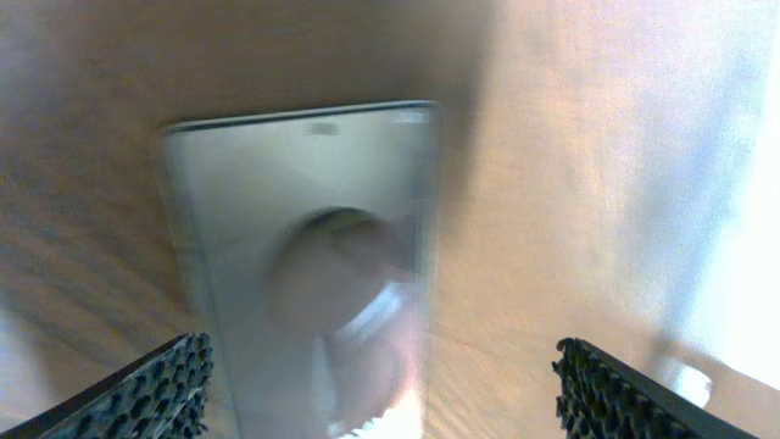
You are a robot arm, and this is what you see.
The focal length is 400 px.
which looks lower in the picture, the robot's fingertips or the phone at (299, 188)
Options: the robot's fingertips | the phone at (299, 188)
the robot's fingertips
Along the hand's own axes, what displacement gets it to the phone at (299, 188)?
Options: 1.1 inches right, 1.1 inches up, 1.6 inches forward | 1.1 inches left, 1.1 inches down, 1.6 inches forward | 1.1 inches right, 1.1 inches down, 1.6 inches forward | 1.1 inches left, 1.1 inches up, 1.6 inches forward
1.1 inches left, 1.1 inches up, 1.6 inches forward
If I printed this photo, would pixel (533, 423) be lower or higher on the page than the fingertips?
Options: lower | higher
lower
